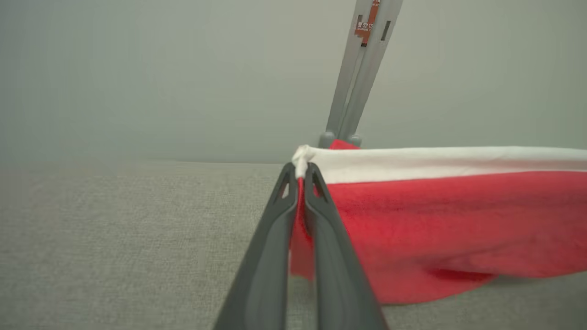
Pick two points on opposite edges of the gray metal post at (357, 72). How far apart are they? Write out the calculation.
Actual size ≈ 7.7 cm
Endpoints: (340, 68), (375, 77)
Size in pixels = √((375 - 340)² + (77 - 68)²) = 36 px
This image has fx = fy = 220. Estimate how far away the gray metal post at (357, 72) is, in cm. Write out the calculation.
Depth = focal length × actual size / size in pixels = 220 × 7.7 / 36 = 47.1 cm
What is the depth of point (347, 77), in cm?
47.7
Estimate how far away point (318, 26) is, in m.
0.41
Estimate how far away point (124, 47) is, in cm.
40.9
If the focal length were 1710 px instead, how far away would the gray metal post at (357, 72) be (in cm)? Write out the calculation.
Depth = focal length × actual size / size in pixels = 1710 × 7.7 / 36 = 365.8 cm
